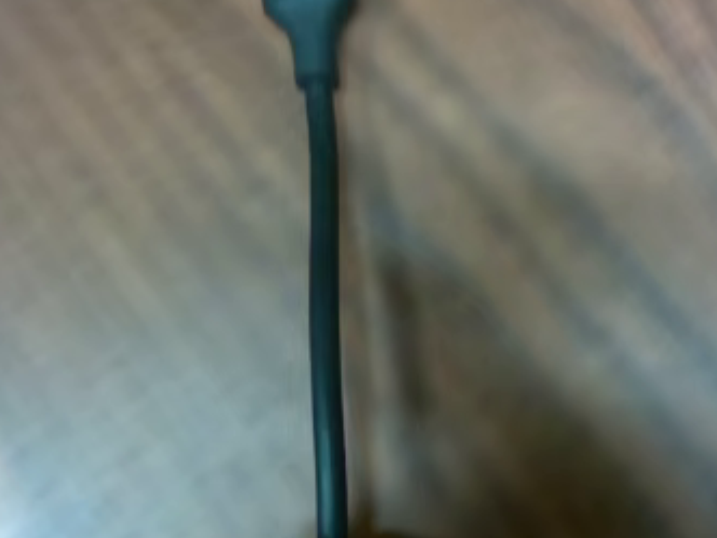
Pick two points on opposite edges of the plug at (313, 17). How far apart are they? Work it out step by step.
Real size ≈ 1.2 cm
Opposite edges: (268, 17), (348, 17)
Size in the image = 348 - 268 = 80 px
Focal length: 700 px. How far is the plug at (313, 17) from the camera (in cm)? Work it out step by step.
Distance from the camera = focal length · real size / size in the image = 700 · 1.2 / 80 = 10.5 cm
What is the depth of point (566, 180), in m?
0.104
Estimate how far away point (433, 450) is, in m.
0.105
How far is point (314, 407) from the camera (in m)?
0.104
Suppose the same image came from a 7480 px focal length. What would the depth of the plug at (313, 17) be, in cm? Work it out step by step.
Distance from the camera = focal length · real size / size in the image = 7480 · 1.2 / 80 = 112.2 cm
